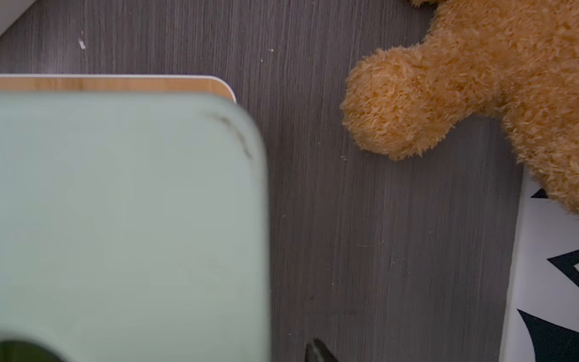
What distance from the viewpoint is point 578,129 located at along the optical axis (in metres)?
0.216

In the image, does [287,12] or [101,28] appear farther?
[287,12]

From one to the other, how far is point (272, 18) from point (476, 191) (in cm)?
27.0

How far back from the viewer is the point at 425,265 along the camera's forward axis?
33.3 cm

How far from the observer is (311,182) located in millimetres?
283

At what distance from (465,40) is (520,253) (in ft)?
0.904

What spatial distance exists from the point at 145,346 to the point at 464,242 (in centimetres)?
36.4

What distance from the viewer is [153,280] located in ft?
0.171

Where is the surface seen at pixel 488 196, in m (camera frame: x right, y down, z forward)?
(0.205, 0.016, 0.359)

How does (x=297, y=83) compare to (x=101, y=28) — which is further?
(x=297, y=83)

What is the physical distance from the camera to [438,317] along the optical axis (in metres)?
0.342

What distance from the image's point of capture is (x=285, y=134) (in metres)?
0.272

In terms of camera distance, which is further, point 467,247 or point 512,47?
point 467,247

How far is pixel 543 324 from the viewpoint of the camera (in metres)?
0.386

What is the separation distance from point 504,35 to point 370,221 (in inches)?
6.49

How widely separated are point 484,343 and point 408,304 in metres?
0.111

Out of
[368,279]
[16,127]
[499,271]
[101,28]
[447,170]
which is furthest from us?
[499,271]

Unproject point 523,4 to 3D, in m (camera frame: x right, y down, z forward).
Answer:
(0.161, -0.116, 0.248)

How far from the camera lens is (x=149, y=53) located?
226 mm

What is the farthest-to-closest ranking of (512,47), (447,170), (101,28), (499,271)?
(499,271) > (447,170) > (512,47) > (101,28)

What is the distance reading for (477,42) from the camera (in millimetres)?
235

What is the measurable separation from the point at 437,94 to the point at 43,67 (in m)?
0.284

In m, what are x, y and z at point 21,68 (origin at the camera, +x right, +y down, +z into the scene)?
(-0.207, -0.082, 0.191)
